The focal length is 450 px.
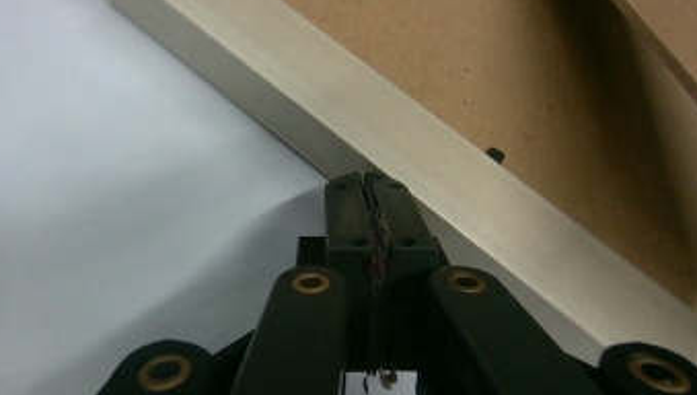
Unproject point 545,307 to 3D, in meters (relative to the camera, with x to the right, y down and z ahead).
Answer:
(0.048, 0.027, 0.112)

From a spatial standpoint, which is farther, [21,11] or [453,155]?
[21,11]

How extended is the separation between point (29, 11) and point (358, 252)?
6.72 inches

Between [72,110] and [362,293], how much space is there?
0.431ft

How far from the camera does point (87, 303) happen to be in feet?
0.416

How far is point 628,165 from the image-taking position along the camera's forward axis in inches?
7.27

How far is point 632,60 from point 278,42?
170mm

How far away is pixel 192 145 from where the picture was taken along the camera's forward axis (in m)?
0.156

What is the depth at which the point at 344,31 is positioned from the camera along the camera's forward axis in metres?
0.176

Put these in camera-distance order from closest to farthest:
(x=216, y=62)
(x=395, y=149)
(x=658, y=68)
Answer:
(x=395, y=149) → (x=216, y=62) → (x=658, y=68)

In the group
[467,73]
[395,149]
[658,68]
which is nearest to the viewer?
[395,149]

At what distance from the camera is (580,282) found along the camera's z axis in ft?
0.382

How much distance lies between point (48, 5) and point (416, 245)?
177mm

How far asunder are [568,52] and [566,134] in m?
0.047

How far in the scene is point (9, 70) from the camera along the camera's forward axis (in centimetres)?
15.1

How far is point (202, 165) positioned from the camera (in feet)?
0.504

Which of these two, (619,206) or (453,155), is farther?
(619,206)

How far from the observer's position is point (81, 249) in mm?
133

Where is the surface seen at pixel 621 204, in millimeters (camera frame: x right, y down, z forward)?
(103, 3, 174)

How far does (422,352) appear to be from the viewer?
0.079 m

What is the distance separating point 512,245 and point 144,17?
0.491 feet

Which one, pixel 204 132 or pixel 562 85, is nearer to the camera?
pixel 204 132

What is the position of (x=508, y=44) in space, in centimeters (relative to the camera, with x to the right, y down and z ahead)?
(6.9, -6.6, 19.8)
